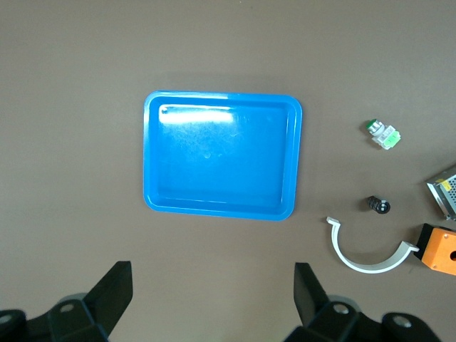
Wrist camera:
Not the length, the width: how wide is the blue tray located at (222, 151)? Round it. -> 0.33 m
